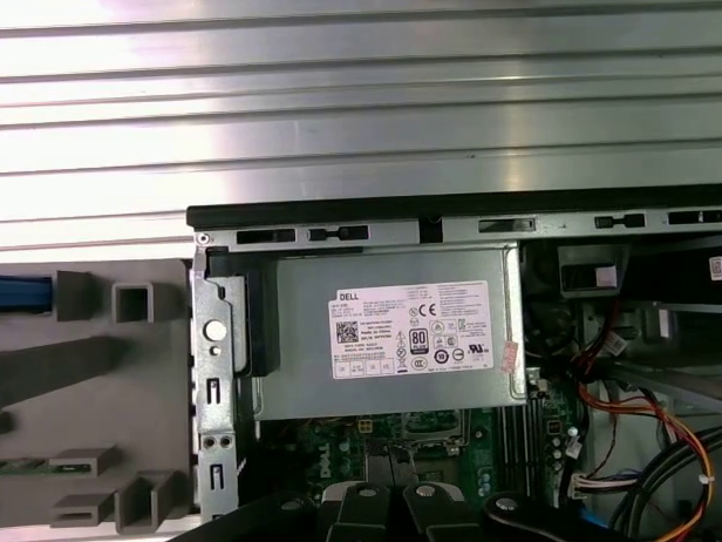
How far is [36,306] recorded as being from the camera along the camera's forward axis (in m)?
0.32

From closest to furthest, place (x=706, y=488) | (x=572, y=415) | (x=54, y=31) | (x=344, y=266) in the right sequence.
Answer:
(x=344, y=266) < (x=706, y=488) < (x=572, y=415) < (x=54, y=31)

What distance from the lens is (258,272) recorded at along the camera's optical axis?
212mm

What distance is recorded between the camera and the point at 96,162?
38.0 centimetres

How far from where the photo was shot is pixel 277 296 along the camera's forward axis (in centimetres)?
22.0

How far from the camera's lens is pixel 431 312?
0.729ft

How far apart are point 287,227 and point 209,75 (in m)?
0.24

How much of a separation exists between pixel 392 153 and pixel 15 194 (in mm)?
312

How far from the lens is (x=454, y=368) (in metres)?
0.22

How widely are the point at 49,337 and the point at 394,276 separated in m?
0.31

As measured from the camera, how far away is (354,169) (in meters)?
0.39

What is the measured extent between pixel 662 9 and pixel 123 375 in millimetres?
548

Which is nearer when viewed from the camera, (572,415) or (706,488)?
(706,488)

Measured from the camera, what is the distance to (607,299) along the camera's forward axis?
0.36m

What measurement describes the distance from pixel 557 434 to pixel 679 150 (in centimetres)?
26.2

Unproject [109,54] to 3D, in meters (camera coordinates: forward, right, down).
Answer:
(0.384, -0.209, -0.180)

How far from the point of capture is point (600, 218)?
0.22 meters

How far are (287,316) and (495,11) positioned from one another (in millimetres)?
334

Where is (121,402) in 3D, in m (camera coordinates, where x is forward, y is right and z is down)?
(0.367, -0.192, 0.106)

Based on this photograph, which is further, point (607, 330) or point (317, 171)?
point (317, 171)

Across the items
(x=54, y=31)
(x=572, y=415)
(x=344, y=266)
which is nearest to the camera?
(x=344, y=266)

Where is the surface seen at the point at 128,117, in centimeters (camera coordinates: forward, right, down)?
(38.2, -19.3, -12.7)

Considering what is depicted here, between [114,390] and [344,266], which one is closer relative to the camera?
[344,266]
